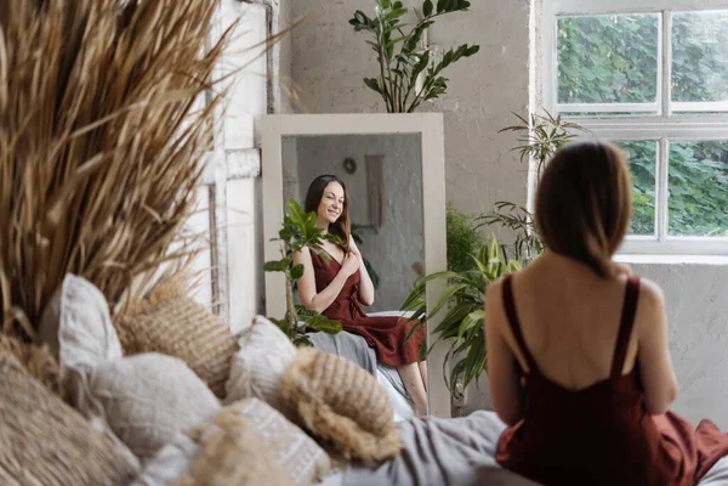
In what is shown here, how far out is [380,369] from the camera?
373 centimetres

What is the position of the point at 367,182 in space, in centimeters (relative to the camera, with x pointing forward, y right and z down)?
(378, 1, -25)

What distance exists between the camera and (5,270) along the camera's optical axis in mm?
1887

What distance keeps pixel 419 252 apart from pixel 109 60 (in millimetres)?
1985

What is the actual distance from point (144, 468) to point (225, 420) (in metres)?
0.19

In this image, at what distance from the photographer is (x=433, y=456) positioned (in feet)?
7.20

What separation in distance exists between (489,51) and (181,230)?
2068 mm

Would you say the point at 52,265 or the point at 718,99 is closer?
the point at 52,265

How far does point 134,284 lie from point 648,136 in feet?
9.12

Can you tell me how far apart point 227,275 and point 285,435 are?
1454mm

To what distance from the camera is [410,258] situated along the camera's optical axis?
378 cm

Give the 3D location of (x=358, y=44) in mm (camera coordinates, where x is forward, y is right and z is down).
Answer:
(4148, -25, -897)

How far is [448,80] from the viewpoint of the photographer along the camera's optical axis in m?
4.05

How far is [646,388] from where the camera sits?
2.06m

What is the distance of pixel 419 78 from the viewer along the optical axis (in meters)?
3.95

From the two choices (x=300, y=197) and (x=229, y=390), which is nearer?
(x=229, y=390)

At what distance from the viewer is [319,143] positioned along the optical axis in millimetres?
3752

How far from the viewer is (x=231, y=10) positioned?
11.3 ft

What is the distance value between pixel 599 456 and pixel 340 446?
59cm

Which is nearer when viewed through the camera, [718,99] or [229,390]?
[229,390]

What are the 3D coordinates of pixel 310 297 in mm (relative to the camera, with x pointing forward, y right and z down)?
(3691, -217, 217)
